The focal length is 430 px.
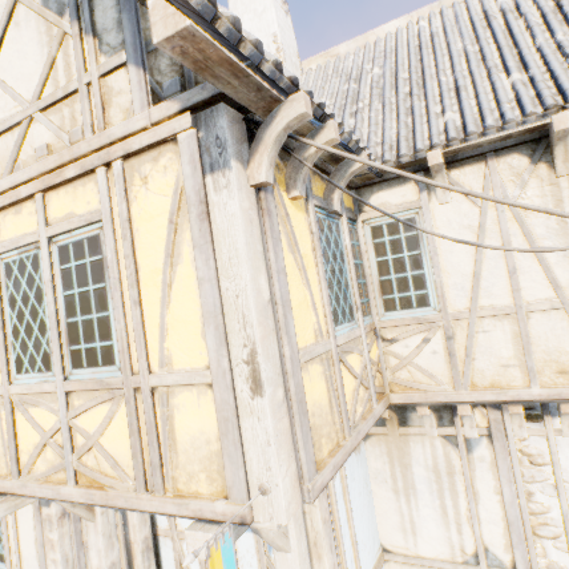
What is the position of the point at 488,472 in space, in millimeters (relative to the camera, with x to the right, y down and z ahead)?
(2637, 2442, 5772)

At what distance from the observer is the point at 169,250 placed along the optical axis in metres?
3.25

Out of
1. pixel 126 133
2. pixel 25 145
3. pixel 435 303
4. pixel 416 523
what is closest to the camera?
pixel 126 133

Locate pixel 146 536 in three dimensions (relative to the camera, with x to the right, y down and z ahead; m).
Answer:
(-1.92, 3.50, 5.86)

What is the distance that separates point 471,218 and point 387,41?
3.92m

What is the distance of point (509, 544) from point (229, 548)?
190 inches

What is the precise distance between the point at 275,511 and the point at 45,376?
254 centimetres

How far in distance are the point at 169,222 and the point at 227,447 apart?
1727 millimetres

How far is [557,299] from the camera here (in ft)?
16.1

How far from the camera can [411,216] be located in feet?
18.1

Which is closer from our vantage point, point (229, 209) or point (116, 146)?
point (229, 209)

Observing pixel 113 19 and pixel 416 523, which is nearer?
pixel 113 19

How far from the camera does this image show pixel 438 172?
5120mm

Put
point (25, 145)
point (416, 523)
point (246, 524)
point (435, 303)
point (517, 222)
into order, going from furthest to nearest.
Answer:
point (416, 523)
point (435, 303)
point (517, 222)
point (25, 145)
point (246, 524)

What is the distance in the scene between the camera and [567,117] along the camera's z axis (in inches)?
174

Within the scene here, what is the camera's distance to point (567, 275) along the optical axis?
191 inches

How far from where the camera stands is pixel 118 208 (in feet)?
11.3

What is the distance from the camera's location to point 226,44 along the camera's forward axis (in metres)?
2.84

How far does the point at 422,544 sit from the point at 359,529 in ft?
3.60

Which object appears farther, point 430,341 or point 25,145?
point 430,341

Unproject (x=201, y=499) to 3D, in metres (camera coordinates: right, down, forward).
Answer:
(-0.63, 1.60, 3.17)

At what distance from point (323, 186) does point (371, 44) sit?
4.42 m

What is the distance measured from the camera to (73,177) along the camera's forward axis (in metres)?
3.66
